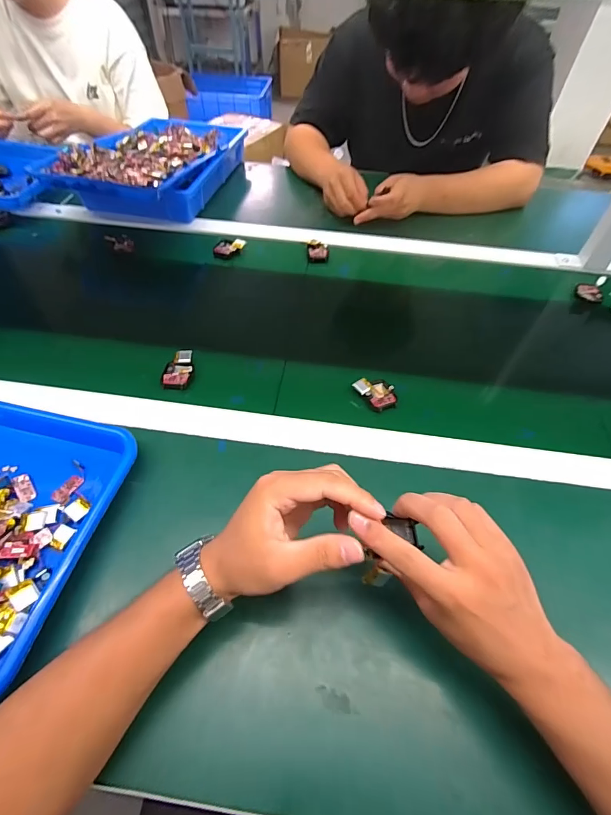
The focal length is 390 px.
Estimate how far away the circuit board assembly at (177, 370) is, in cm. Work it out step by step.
Edges: (178, 350), (178, 390)
Real size ≈ 5.2 cm
Size in pixels = 390 − 350 = 40 px
Depth = focal length × real size / size in pixels = 390 × 5.2 / 40 = 50.7 cm
